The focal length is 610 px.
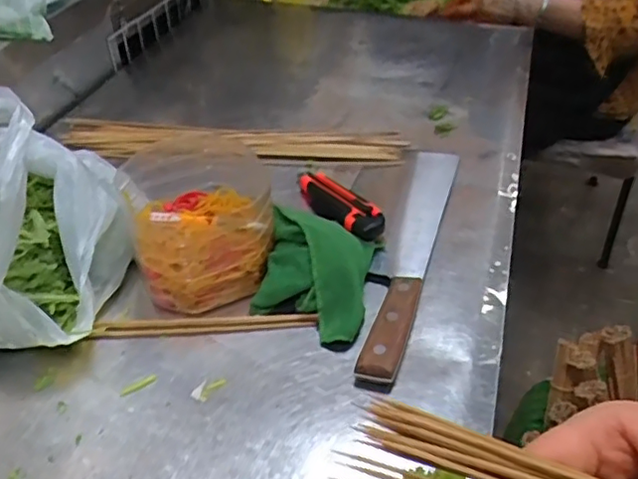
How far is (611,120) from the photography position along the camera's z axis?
1289 millimetres

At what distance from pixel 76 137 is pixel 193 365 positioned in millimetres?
384

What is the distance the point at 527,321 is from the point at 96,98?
98.6 cm

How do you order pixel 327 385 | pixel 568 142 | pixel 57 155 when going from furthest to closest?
pixel 568 142 → pixel 57 155 → pixel 327 385

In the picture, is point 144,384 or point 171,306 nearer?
point 144,384

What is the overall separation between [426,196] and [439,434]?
462 mm

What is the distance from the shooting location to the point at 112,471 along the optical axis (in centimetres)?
43.7

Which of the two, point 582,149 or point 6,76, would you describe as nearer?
point 6,76

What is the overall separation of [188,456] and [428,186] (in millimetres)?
373

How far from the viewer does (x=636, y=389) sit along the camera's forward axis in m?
0.913

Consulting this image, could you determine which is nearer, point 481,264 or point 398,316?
point 398,316

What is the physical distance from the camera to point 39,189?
1.855 ft

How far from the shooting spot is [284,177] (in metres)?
0.682

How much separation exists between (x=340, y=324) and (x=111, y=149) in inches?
14.98

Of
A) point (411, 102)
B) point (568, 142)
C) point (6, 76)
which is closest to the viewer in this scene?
point (6, 76)

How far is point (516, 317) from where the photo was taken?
134.1 cm

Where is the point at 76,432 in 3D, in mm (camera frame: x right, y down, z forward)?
(-184, 146, 460)

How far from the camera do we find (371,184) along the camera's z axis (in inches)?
26.62

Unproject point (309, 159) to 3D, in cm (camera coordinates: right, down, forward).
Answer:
(-1.1, -9.5, 72.1)

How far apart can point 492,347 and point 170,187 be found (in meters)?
0.338

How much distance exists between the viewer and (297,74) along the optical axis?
0.954m

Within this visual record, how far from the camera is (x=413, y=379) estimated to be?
0.490 metres

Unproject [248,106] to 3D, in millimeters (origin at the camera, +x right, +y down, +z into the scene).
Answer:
(-117, -222, 1020)
